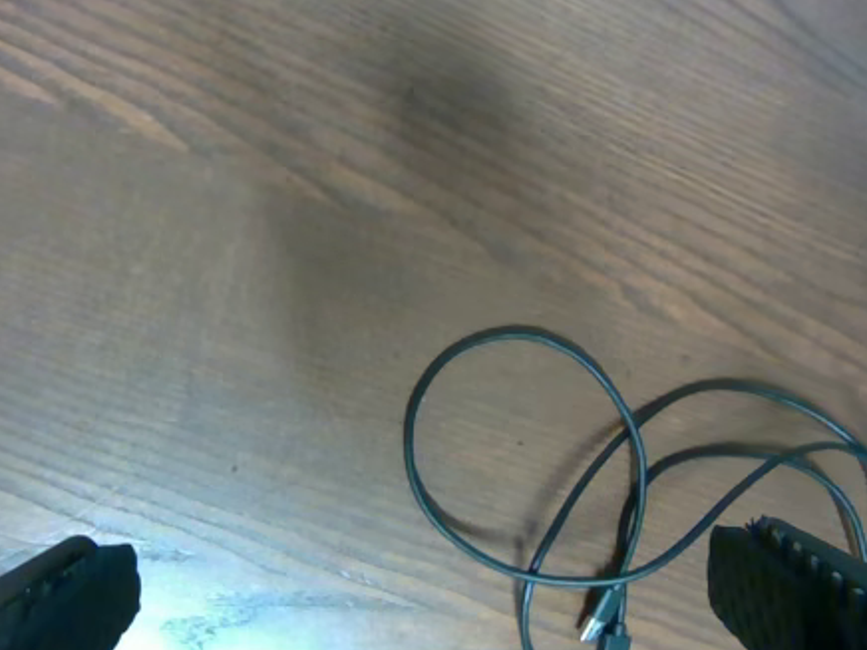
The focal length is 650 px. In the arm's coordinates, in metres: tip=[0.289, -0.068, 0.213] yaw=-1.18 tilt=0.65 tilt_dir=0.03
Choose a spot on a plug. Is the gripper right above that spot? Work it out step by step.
Plug: at (603, 643)
Going straight down, the gripper lands at: (294, 470)
Offset right in the picture ≈ 0.159 m
Offset up in the picture ≈ -0.089 m
Picture right, in the arm's axes = (cos(yaw), sin(yaw)) = (cos(-1.18), sin(-1.18)) = (0.381, -0.925)
Picture up, in the arm's axes = (-sin(yaw), cos(yaw)) = (0.925, 0.381)
Move = offset right × picture right + offset up × picture up = 0.159 × (0.381, -0.925) + (-0.089) × (0.925, 0.381) = (-0.022, -0.181) m
New position = tip + move = (0.289, -0.068) + (-0.022, -0.181) = (0.267, -0.249) m
Length of the move = √((-0.022)² + (-0.181)²) = 0.182 m
Lined up (within 0.02 m)? 0.182 ≥ 0.02, so no
